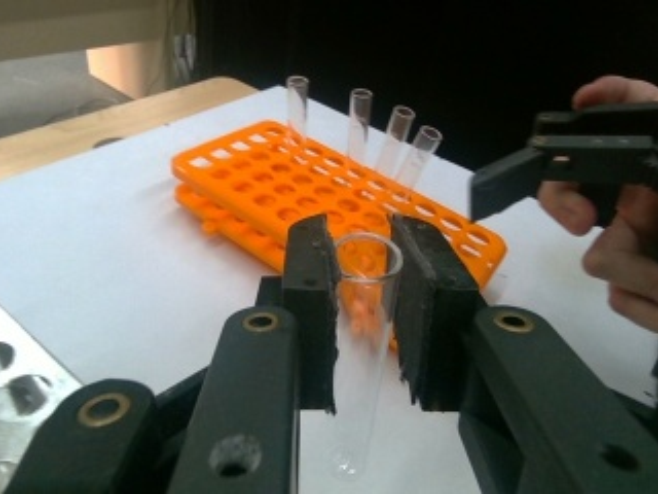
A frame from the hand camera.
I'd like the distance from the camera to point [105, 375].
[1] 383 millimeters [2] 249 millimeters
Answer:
2
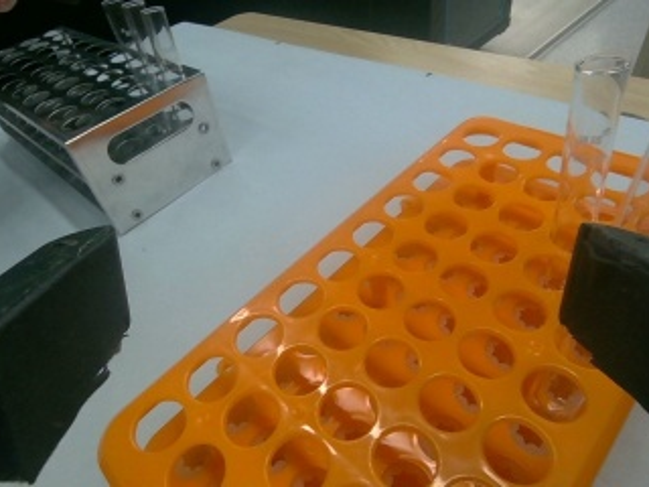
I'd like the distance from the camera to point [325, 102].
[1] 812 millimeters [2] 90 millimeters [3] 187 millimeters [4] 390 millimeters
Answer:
4
